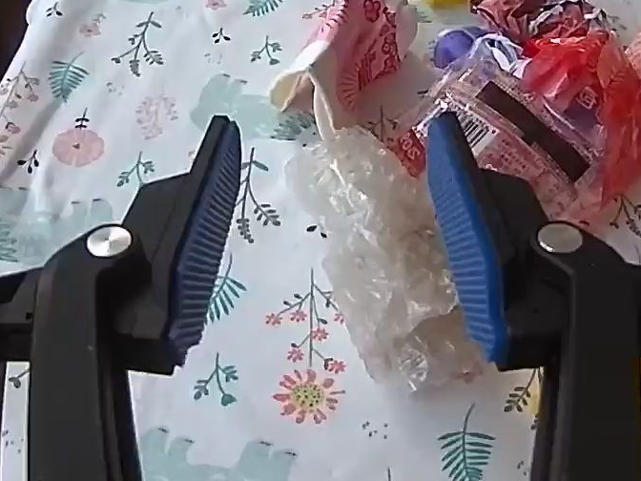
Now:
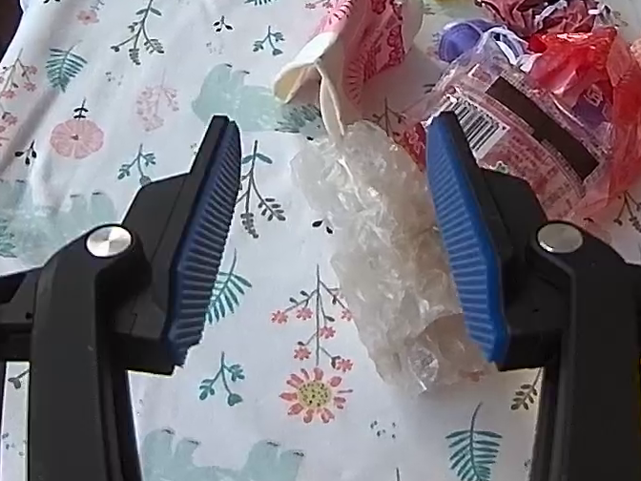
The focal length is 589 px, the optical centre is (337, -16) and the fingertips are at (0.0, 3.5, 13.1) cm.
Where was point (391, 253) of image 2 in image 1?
[378, 254]
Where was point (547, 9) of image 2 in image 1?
[543, 14]
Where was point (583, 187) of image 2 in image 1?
[574, 190]
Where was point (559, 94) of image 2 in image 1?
[550, 97]
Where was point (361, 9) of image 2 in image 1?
[353, 17]
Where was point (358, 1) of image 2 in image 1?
[350, 10]
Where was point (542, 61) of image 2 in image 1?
[533, 65]
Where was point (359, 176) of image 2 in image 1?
[349, 179]
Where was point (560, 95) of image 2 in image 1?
[551, 99]
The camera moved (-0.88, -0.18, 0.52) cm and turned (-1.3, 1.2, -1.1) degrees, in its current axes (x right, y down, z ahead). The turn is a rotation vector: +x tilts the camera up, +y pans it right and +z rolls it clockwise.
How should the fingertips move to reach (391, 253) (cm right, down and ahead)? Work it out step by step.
Same point in image 1: (378, 254)
Lens distortion: noticeable, but triangulation still works here
Corrected for the turn = (378, 254) rotated by (1.3, -1.2, 1.1) degrees = (360, 238)
Parallax in x = 360 − 391 = -31 px
Pixels from centre = 360 − 337 = 23 px
Depth = (focal length × move right − pixels from centre × move ahead) ÷ parallax = (589 × (-0.88) − 23 × 0.52) ÷ (-31) = (-518.32 − 11.96) ÷ (-31) = -530.28 ÷ (-31) = 17.1 cm
Right of the camera ≈ 1.7 cm
Down from the camera ≈ 8.5 cm
From the fingertips = (right, down, depth) − fingertips = (1.7, 8.5, 17.1) − (0.0, 3.5, 13.1) = (1.7, 5.0, 4.0) cm
Is that point where the fingertips would close? no
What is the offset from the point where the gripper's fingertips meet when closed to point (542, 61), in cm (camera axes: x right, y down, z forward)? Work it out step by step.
Same point in image 1: (533, 65)
Lens distortion: small
Corrected for the turn = (533, 65) rotated by (1.3, -1.2, 1.1) degrees = (517, 55)
Parallax in x = 517 − 542 = -25 px
Pixels from centre = 517 − 337 = 180 px
Depth = (focal length × move right − pixels from centre × move ahead) ÷ parallax = (589 × (-0.88) − 180 × 0.52) ÷ (-25) = (-518.32 − 93.6) ÷ (-25) = -611.92 ÷ (-25) = 24.5 cm
Right of the camera ≈ 9.0 cm
Down from the camera ≈ 3.4 cm
From the fingertips = (right, down, depth) − fingertips = (9.0, 3.4, 24.5) − (0.0, 3.5, 13.1) = (9.0, -0.1, 11.4) cm
Is that point where the fingertips would close? no
